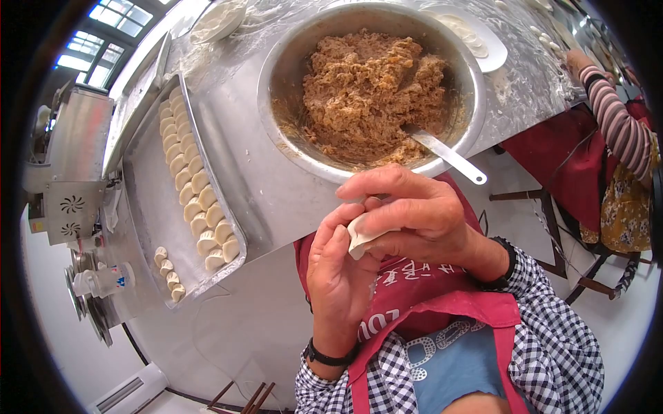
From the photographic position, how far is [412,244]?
162 mm

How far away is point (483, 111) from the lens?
0.618 feet

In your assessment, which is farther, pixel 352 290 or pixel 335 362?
pixel 335 362

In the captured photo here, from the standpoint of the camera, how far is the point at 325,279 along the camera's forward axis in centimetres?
17.5

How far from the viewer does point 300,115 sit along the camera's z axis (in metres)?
0.278

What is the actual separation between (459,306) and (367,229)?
4.60 inches

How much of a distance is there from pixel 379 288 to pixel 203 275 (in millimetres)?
341

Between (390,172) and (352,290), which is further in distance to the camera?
(352,290)

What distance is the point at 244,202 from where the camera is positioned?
0.331 meters

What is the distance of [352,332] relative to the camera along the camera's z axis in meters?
0.208

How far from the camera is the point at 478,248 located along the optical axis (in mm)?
181

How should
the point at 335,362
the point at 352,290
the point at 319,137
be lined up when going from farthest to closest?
the point at 319,137 → the point at 335,362 → the point at 352,290

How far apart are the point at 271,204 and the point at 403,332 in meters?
0.264

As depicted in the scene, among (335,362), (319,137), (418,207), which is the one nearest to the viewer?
(418,207)

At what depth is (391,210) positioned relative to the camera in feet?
0.484

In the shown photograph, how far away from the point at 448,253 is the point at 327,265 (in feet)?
0.340

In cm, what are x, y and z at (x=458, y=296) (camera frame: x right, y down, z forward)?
(11.3, 8.0, 17.6)

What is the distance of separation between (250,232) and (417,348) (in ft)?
0.994

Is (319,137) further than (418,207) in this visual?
Yes

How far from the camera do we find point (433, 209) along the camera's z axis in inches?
5.52

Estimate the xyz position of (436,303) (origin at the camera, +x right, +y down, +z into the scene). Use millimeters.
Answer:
(86, 82, 171)

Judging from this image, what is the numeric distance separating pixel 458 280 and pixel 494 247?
0.077m

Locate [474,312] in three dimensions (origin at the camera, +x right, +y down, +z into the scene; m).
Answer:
(0.121, 0.090, 0.154)
